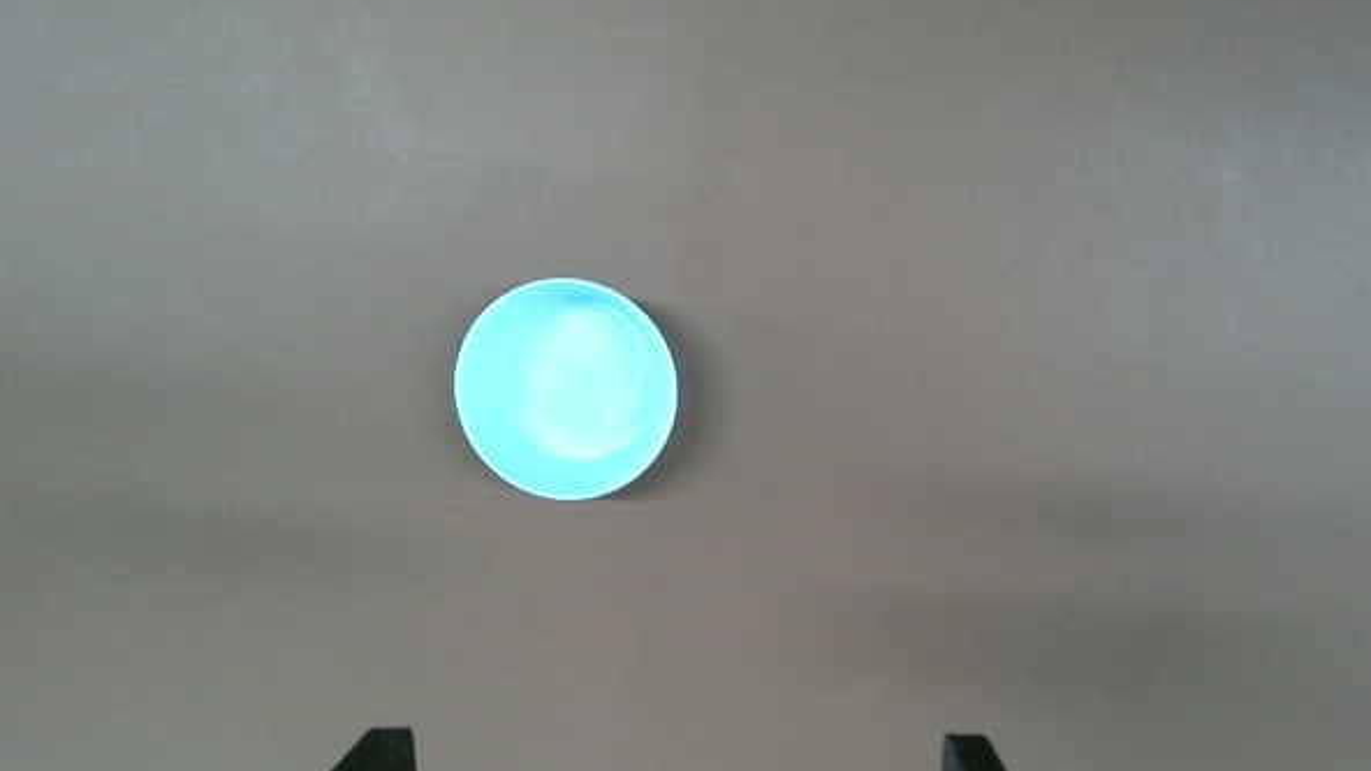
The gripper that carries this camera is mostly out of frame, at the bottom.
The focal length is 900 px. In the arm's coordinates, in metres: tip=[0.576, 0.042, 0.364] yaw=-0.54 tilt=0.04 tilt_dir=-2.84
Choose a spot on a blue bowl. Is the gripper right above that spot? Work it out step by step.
Blue bowl: at (563, 373)
Where the gripper would land: (740, 439)
Offset right in the image ≈ -0.101 m
Offset up in the image ≈ 0.040 m
Image right, in the arm's axes = (cos(yaw), sin(yaw)) = (cos(-0.54), sin(-0.54)) = (0.858, -0.514)
Image up, in the arm's axes = (-sin(yaw), cos(yaw)) = (0.514, 0.858)
Move = offset right * image right + offset up * image up = -0.101 * (0.858, -0.514) + 0.040 * (0.514, 0.858) = (-0.066, 0.086) m
Goal = tip + move = (0.576, 0.042) + (-0.066, 0.086) = (0.510, 0.128) m
Distance to move = sqrt((-0.066)^2 + 0.086^2) = 0.108 m
Lined up (within 0.02 m)? 0.108 >= 0.02, so no
